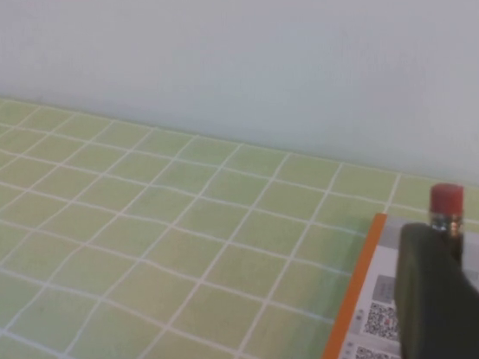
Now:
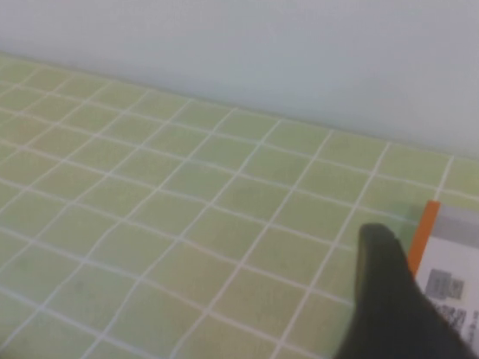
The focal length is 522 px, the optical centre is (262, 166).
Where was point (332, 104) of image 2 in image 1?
[288, 128]
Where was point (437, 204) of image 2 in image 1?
[384, 216]
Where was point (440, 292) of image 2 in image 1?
[386, 296]
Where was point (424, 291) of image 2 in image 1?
[372, 296]
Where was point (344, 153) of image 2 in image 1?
[300, 174]
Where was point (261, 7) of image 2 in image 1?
[217, 39]
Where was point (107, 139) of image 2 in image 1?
[71, 168]
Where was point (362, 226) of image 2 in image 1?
[316, 240]
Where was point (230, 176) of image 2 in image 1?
[191, 198]
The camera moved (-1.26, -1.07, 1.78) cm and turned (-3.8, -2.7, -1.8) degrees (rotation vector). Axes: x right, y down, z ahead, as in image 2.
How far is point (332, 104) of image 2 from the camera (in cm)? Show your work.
In image 1: (288, 128)
Lens distortion: small
Corrected for the turn = (288, 128) rotated by (3.8, 2.7, 1.8) degrees = (315, 94)
Parallax in x = 315 − 332 = -17 px
Pixels from centre = 315 − 262 = 53 px
Depth = (focal length × move right − pixels from centre × move ahead) / parallax = (522 × (-1.26) − 53 × 1.78) / (-17) = (-657.72 − 94.34) / (-17) = -752.06 / (-17) = 44.2 cm
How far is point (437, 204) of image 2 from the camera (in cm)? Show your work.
In image 1: (384, 216)
Lens distortion: small
Corrected for the turn = (384, 216) rotated by (3.8, 2.7, 1.8) degrees = (409, 186)
Parallax in x = 409 − 437 = -28 px
Pixels from centre = 409 − 262 = 147 px
Depth = (focal length × move right − pixels from centre × move ahead) / parallax = (522 × (-1.26) − 147 × 1.78) / (-28) = (-657.72 − 261.66) / (-28) = -919.38 / (-28) = 32.8 cm
